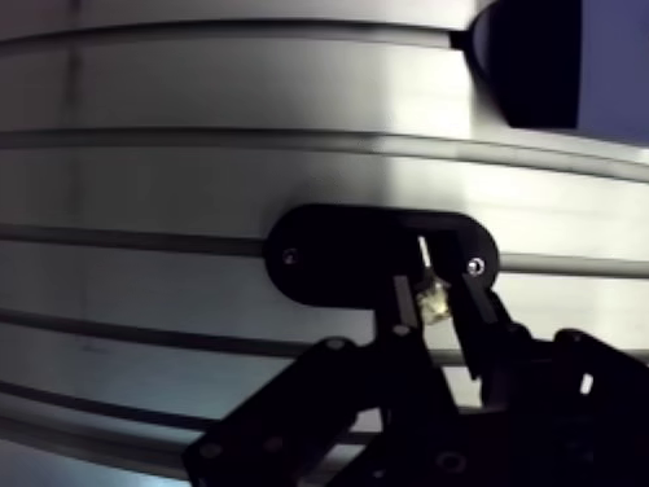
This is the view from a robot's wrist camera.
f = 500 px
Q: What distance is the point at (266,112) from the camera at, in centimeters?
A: 21.3 cm
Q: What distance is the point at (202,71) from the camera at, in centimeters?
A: 21.0 cm
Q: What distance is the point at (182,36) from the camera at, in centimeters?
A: 21.0 cm
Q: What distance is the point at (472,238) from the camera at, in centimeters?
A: 21.3 cm
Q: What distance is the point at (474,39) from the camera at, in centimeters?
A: 19.2 cm
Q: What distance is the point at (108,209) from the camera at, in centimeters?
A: 22.7 cm
